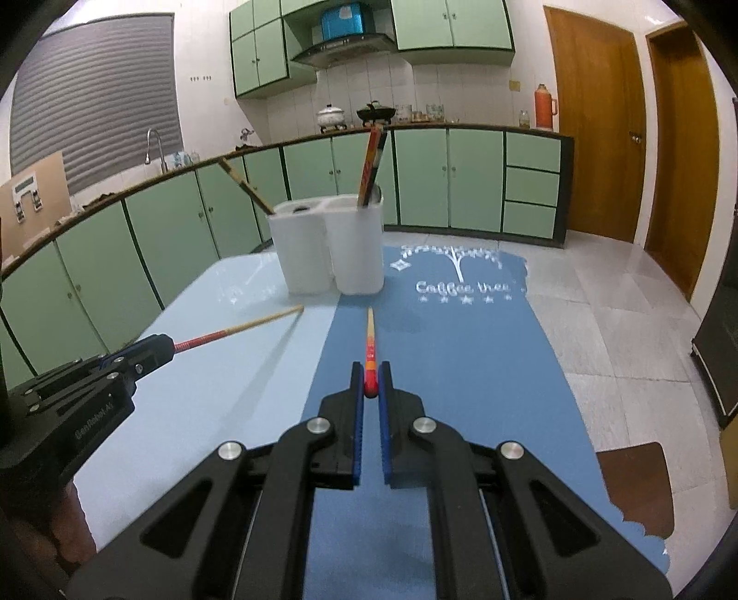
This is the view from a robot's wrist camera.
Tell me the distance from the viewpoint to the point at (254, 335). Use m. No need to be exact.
The depth is 0.33 metres.
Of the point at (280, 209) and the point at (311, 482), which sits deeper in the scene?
The farther one is the point at (280, 209).
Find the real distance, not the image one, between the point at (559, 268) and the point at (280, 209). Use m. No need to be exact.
Roughly 1.62 metres in a straight line.
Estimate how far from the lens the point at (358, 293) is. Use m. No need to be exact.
It's 0.39 metres away.
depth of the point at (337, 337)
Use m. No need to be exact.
I'd say 0.32 metres.
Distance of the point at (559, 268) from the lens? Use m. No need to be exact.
Maybe 1.40 metres.
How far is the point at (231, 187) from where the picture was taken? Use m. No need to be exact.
Roughly 1.60 metres from the viewpoint.
